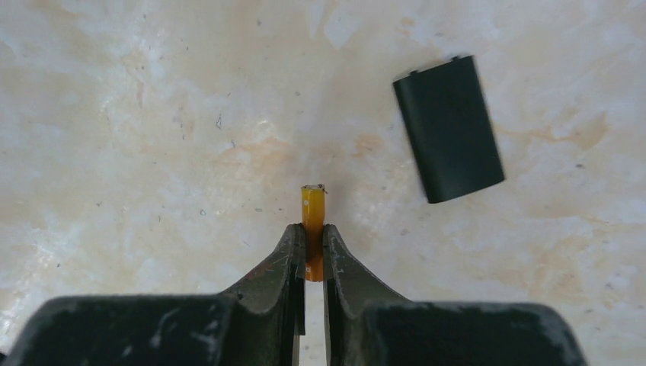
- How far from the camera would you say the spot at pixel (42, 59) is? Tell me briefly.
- Along the camera's viewing axis, the spot at pixel (42, 59) is 0.15 m out.
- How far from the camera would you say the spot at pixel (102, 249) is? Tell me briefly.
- Along the camera's viewing axis, the spot at pixel (102, 249) is 0.17 m out.
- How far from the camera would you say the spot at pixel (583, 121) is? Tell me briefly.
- Along the camera's viewing axis, the spot at pixel (583, 121) is 0.16 m out.
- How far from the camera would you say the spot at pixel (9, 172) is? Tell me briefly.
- Along the camera's viewing axis, the spot at pixel (9, 172) is 0.16 m out.
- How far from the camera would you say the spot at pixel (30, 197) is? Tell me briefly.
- Along the camera's viewing axis, the spot at pixel (30, 197) is 0.16 m out.
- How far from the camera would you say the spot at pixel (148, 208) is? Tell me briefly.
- Along the camera's viewing axis, the spot at pixel (148, 208) is 0.17 m out.
